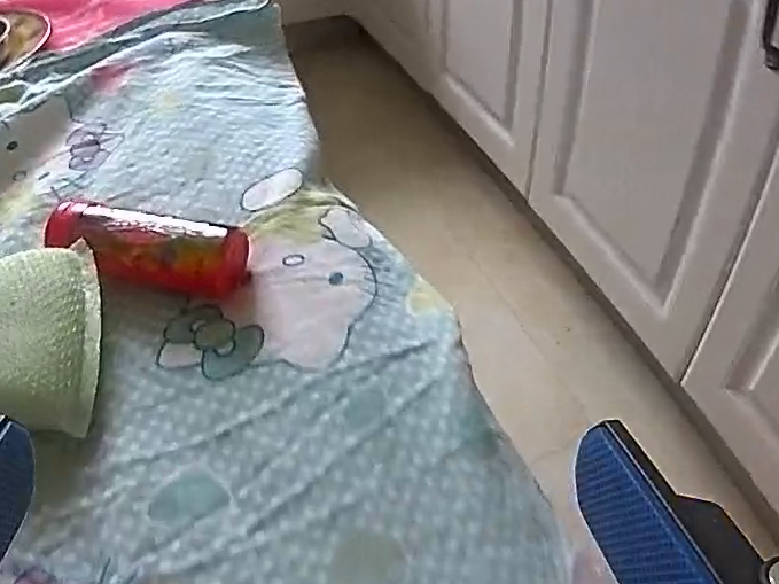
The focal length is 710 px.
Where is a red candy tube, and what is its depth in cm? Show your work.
Location: (193, 257)
Edge pixels: (140, 285), (152, 215)
Size in the image = sqrt((152 - 140)**2 + (285 - 215)**2) = 71 px
Physical size ~ 3.1 cm
Distance = focal length * physical size / size in the image = 710 * 3.1 / 71 = 31.0 cm
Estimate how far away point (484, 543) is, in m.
0.21
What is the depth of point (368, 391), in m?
0.26
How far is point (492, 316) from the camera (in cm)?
103.3
